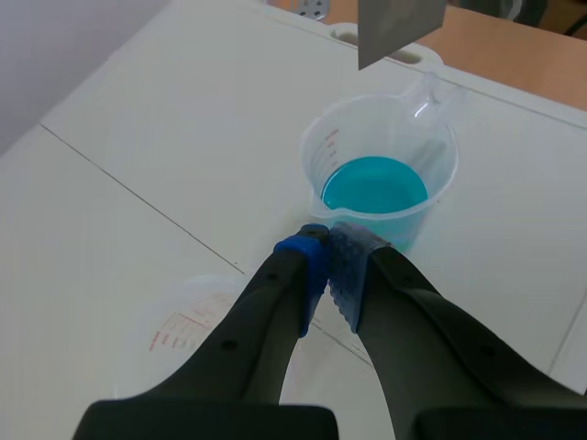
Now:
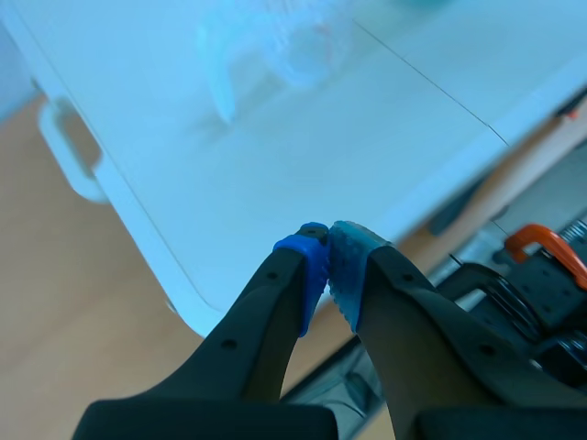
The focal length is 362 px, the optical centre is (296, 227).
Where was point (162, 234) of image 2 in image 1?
out of view
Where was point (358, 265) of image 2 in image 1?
on the gripper
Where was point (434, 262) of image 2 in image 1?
out of view
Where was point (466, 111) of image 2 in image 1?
out of view
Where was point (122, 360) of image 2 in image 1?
out of view
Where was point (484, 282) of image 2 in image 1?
out of view
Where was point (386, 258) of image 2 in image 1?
on the gripper
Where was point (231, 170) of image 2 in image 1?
out of view
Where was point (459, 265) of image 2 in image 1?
out of view
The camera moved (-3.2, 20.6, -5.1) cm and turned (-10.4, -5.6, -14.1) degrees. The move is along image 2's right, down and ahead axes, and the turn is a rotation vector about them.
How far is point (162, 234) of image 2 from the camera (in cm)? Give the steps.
In image 1: out of view, so can't triangulate
Estimated depth ≈ 28.1 cm
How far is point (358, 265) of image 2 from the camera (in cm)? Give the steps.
In image 1: it moves with the camera, so can't triangulate
Estimated depth ≈ 11.1 cm
